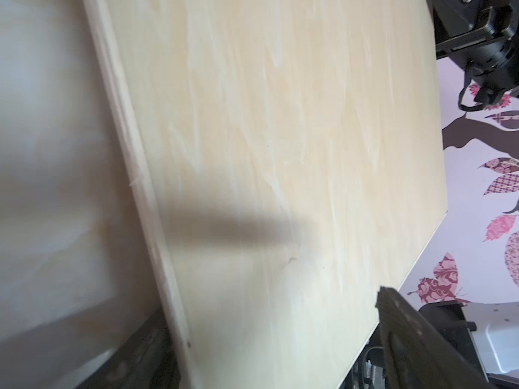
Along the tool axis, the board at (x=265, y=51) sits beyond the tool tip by 5.0 cm.
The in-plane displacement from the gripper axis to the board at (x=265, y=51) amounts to 0.5 cm left and 8.0 cm up.
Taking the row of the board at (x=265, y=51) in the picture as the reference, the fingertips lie below it.
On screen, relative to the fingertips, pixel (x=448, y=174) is higher.
